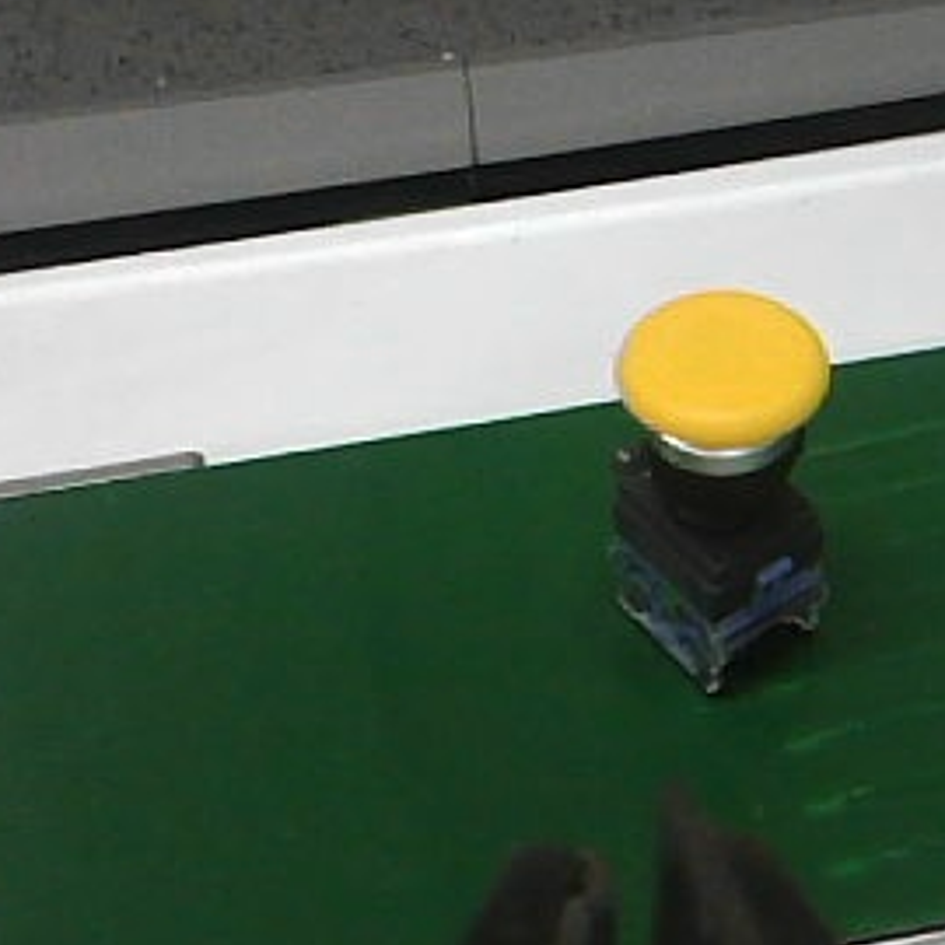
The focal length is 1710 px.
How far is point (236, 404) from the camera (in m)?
0.505
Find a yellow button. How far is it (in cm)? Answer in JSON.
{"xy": [719, 372], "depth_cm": 29.9}
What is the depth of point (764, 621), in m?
0.341
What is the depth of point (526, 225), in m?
0.556
